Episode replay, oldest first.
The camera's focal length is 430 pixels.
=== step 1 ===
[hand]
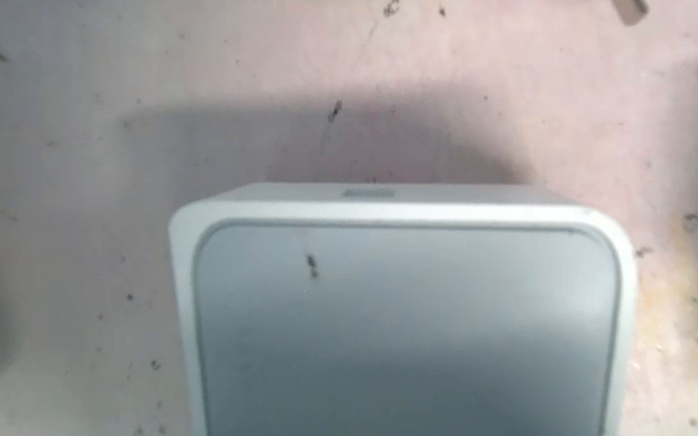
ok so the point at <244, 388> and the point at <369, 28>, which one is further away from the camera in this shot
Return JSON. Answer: {"result": "point at <369, 28>"}
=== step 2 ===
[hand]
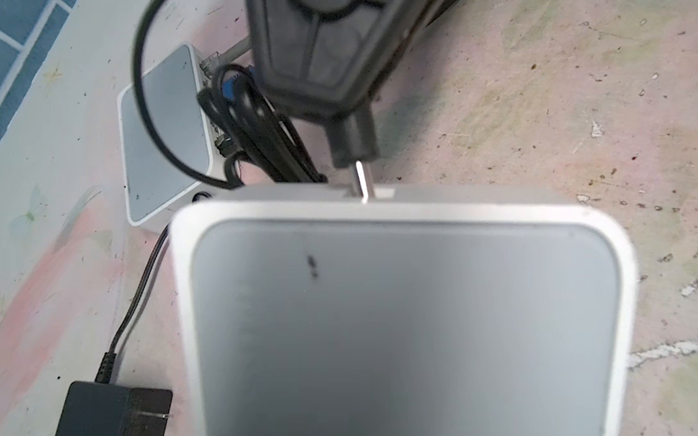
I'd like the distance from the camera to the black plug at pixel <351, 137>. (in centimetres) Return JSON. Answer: {"result_cm": 7.1}
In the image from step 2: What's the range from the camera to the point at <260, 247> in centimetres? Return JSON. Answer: {"result_cm": 6.7}
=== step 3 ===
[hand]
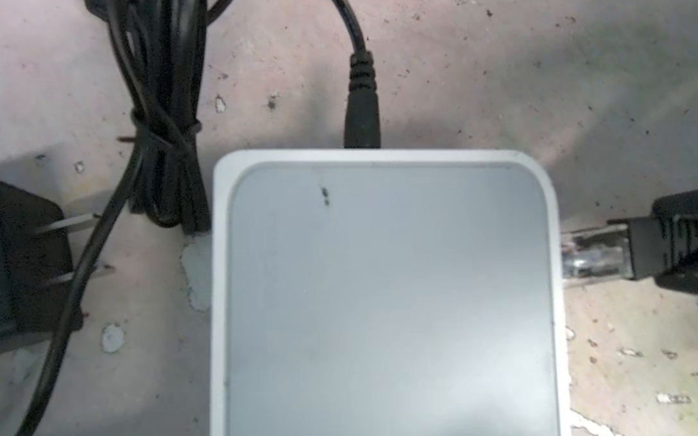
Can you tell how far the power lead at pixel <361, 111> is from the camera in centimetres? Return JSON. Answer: {"result_cm": 9.8}
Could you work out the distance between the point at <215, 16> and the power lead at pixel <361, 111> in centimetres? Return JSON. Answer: {"result_cm": 6.8}
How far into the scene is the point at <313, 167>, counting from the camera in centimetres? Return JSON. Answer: {"result_cm": 8.7}
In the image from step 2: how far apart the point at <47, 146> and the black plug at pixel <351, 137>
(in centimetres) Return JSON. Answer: {"result_cm": 43.5}
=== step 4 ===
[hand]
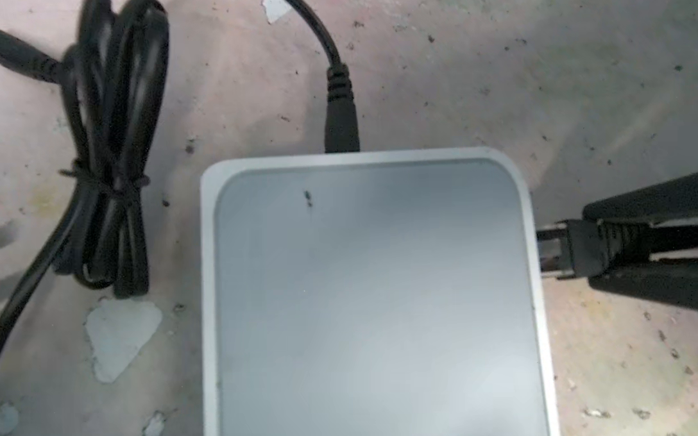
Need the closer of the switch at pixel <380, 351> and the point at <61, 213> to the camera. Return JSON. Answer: {"result": "switch at pixel <380, 351>"}
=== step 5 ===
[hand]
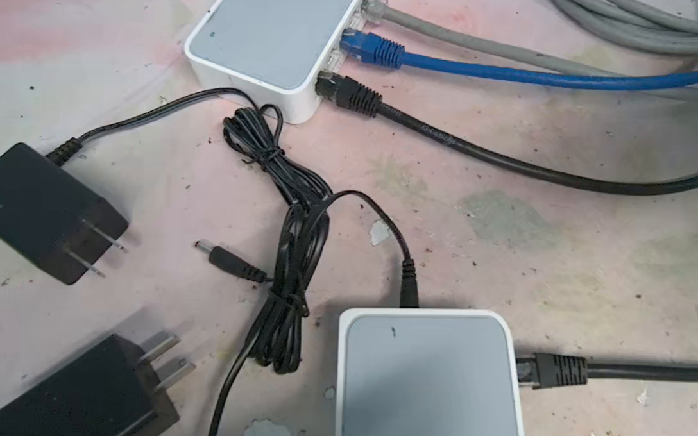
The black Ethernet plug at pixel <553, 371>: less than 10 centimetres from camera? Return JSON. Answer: {"result": false}
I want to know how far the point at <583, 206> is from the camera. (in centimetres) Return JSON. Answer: {"result_cm": 21.8}
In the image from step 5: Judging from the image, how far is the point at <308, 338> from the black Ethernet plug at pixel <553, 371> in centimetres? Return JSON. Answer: {"result_cm": 10.5}
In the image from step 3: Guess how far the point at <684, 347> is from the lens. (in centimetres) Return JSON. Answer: {"result_cm": 12.4}
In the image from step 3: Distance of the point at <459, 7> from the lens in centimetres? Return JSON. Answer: {"result_cm": 14.7}
